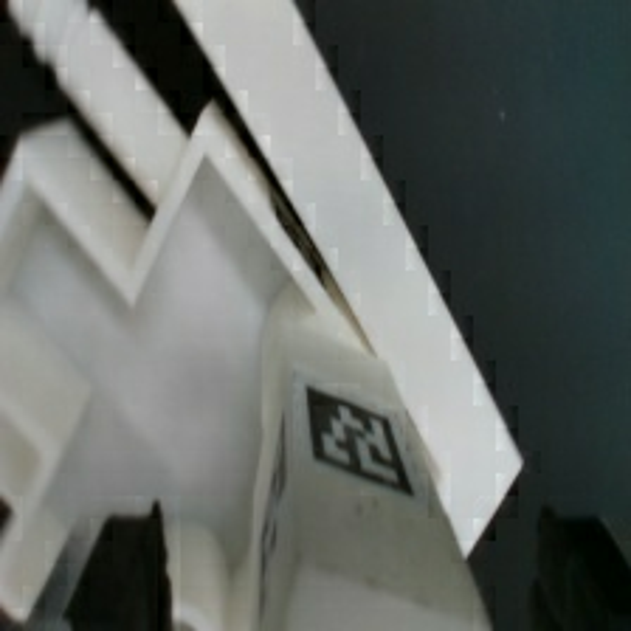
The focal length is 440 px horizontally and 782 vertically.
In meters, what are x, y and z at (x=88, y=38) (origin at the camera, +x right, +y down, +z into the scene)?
(-0.059, -0.039, 0.114)

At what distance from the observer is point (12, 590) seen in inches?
5.16

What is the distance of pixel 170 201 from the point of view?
0.377 ft

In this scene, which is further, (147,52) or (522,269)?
(522,269)

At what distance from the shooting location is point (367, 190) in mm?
119

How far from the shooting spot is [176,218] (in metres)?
0.141

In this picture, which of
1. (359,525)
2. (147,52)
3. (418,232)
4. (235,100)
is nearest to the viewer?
(359,525)

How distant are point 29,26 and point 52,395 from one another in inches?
2.27

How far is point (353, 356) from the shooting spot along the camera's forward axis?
0.123m

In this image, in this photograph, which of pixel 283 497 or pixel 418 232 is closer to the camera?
pixel 283 497

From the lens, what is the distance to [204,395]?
153mm

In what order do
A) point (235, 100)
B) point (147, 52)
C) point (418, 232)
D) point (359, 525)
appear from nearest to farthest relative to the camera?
point (359, 525), point (235, 100), point (147, 52), point (418, 232)

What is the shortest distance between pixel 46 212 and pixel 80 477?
51mm

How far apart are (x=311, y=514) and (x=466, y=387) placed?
77 millimetres

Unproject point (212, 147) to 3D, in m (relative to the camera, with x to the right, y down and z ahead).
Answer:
(-0.027, -0.023, 0.113)

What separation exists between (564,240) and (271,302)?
10.8 cm

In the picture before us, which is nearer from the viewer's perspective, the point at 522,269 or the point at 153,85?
the point at 153,85

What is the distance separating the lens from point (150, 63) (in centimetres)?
13.3

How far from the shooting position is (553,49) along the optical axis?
0.494 feet

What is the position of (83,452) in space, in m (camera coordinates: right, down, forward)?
(-0.080, 0.027, 0.150)

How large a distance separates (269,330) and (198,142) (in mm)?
46

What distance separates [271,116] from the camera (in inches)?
4.44
